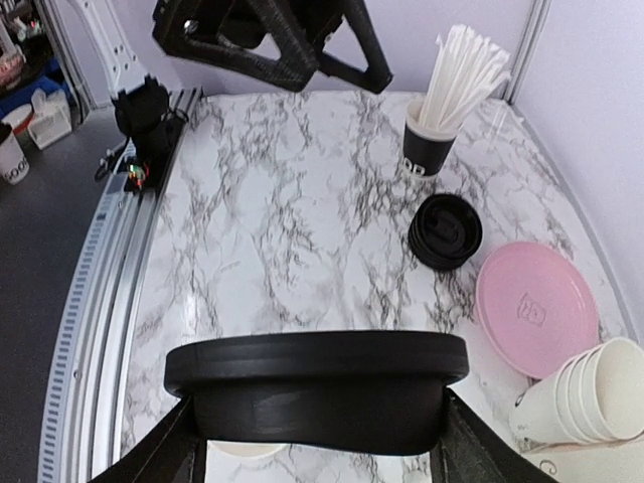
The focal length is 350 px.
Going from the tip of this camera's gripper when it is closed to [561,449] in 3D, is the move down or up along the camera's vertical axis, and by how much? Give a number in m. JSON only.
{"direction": "down", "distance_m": 0.149}

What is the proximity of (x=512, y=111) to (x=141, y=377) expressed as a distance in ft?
2.815

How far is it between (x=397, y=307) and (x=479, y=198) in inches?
9.51

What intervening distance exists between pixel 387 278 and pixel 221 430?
382 mm

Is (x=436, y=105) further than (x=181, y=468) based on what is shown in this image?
Yes

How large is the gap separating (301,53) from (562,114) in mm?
686

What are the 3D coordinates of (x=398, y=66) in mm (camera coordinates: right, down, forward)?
(189, -383, 692)

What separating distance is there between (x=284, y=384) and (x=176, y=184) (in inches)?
20.73

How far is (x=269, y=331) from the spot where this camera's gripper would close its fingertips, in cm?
30.6

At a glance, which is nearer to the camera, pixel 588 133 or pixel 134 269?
pixel 134 269

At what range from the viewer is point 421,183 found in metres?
0.526

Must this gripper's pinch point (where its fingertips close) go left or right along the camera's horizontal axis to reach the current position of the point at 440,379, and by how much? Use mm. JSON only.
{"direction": "right", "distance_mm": 27}

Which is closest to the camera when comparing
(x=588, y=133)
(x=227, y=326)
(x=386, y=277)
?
(x=227, y=326)

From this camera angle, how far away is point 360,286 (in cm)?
42.3

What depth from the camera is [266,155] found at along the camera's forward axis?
0.564 meters

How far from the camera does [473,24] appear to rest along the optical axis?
596 millimetres

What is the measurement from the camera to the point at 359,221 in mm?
481

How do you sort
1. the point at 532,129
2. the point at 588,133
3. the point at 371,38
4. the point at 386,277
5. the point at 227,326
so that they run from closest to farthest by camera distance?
the point at 371,38 < the point at 227,326 < the point at 386,277 < the point at 588,133 < the point at 532,129

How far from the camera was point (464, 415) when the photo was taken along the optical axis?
0.073 m

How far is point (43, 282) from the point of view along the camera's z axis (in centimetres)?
42.0

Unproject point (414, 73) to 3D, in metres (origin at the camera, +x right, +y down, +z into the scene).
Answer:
(0.228, -0.375, 0.707)

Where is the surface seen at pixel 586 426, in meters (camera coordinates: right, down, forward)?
(0.218, 0.150, 0.190)

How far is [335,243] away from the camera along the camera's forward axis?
461 millimetres

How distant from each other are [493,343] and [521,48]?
673mm

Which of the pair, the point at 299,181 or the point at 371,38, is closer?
the point at 371,38

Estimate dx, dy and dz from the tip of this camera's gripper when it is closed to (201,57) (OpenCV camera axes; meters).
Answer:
(-0.051, -0.133, 0.042)

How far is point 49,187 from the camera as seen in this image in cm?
53.5
